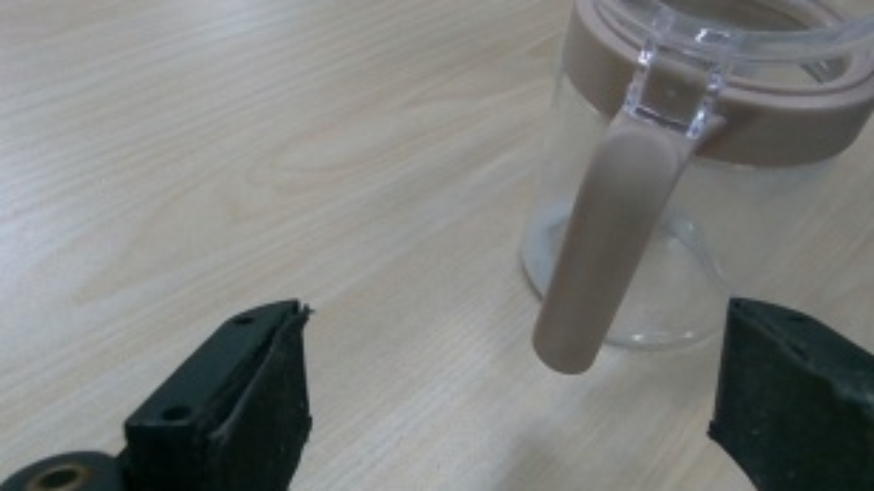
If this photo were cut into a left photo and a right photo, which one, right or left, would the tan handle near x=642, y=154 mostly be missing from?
left
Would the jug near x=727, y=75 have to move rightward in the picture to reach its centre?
no
